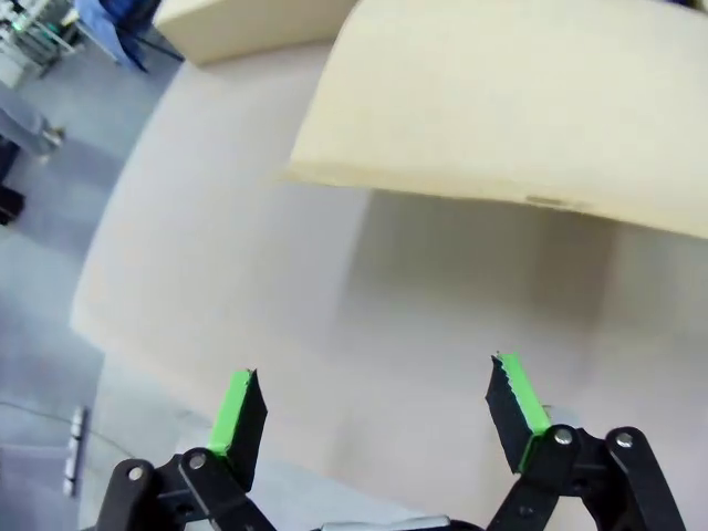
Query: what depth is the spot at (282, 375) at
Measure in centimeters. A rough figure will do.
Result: Approximately 27 cm.
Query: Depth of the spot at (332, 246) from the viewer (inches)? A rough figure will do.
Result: Approximately 11 in.
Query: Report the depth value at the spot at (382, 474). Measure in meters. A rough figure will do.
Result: Approximately 0.23 m.
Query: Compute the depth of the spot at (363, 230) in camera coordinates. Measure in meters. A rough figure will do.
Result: Approximately 0.28 m.
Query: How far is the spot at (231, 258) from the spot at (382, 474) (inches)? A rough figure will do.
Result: Approximately 8 in.
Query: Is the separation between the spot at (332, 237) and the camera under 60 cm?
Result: Yes.
